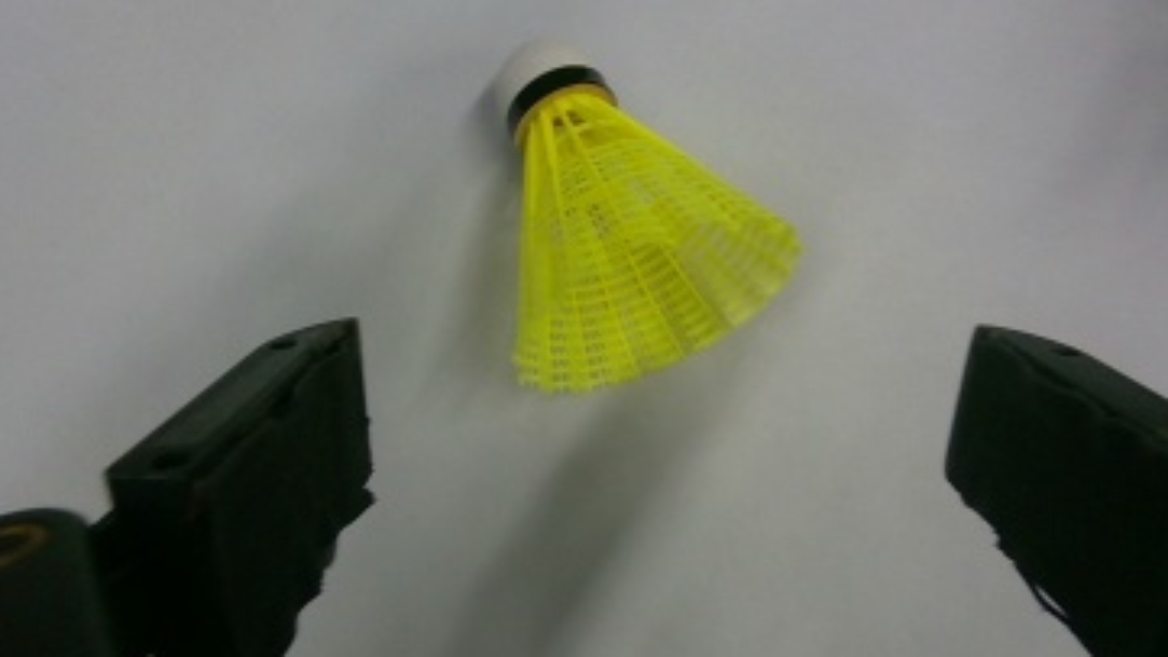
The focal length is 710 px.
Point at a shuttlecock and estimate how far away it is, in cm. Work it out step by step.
Pixel: (632, 237)
Edge pixels: (515, 339), (670, 144)
Size in the image = √((670 − 515)² + (339 − 144)²) = 249 px
Actual size ≈ 5.9 cm
Depth = focal length × actual size / size in the image = 710 × 5.9 / 249 = 16.8 cm
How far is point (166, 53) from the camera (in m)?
0.180
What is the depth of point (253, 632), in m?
0.068
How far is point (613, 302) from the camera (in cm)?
16.8
